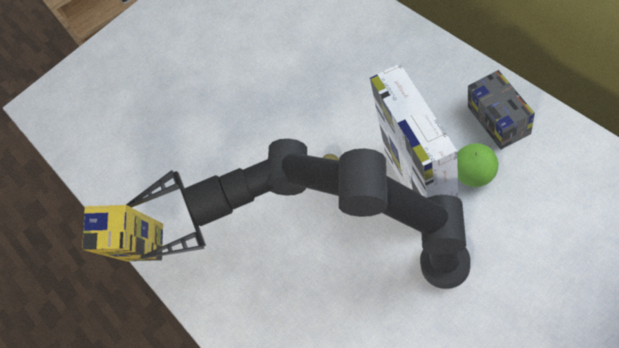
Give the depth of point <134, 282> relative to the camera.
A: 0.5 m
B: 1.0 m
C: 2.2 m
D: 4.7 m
C
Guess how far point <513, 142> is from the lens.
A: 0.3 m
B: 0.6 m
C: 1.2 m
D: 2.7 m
C
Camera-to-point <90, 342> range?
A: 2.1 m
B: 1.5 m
A
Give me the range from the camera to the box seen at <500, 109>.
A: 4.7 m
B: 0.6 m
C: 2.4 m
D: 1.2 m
D
